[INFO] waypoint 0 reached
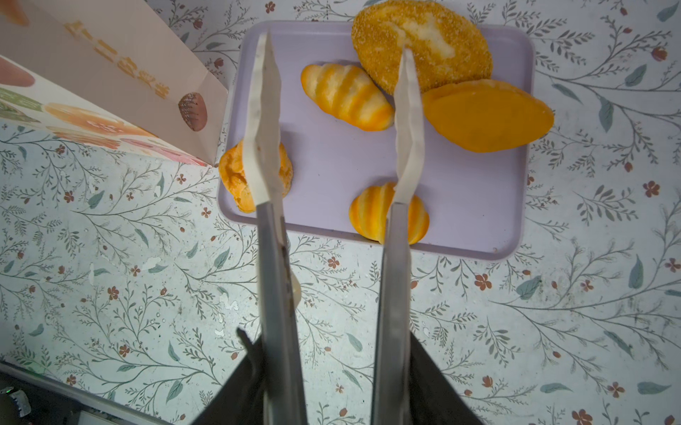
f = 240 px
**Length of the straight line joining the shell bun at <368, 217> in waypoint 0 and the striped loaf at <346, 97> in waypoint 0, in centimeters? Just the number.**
13.8

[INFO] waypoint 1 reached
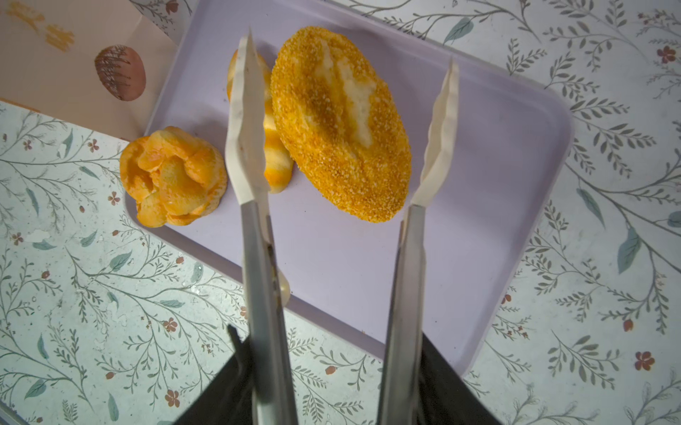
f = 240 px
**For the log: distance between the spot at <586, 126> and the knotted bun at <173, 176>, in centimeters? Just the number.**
37.4

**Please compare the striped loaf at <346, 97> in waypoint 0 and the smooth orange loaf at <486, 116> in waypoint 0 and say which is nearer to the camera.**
smooth orange loaf

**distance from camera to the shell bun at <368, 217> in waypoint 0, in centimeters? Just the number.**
26.4

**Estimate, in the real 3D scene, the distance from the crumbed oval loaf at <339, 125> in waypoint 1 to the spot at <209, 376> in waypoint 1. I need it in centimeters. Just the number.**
27.7

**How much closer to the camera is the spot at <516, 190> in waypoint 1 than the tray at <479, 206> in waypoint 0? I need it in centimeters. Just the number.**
6.6

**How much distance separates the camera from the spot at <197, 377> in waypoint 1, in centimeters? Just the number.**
25.5

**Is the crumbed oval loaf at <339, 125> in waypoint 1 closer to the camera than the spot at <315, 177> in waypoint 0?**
yes

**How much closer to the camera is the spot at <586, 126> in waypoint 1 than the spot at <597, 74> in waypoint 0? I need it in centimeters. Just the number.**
6.7

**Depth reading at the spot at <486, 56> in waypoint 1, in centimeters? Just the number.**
22.9

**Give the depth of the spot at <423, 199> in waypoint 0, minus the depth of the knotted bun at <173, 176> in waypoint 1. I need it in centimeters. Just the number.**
9.4

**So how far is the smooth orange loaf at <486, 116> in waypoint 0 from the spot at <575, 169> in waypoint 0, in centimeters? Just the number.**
13.8

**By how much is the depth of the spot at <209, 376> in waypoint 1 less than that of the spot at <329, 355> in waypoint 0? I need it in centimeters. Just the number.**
4.5

